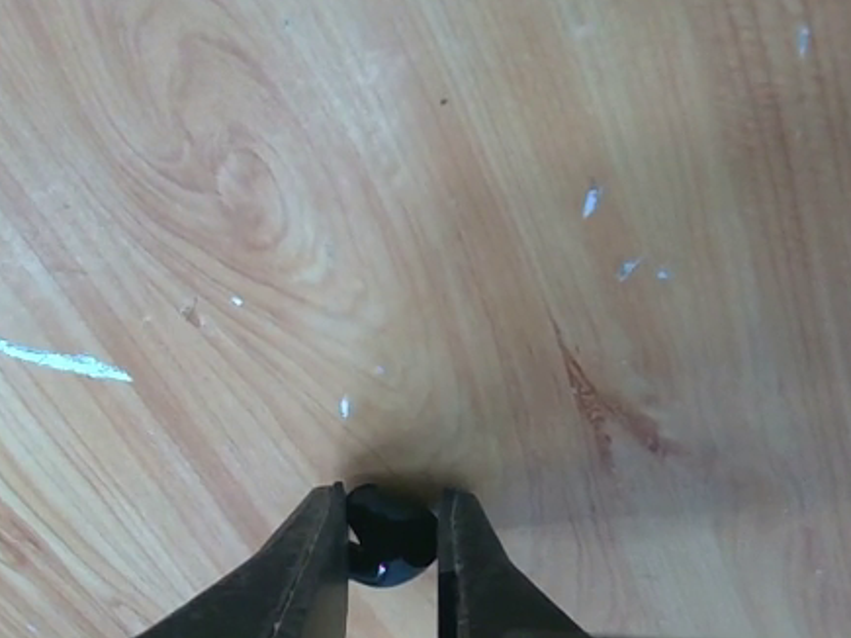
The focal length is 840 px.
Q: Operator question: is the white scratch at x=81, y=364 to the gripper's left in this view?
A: yes
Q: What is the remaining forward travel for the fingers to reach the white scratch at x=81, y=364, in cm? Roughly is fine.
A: 2 cm
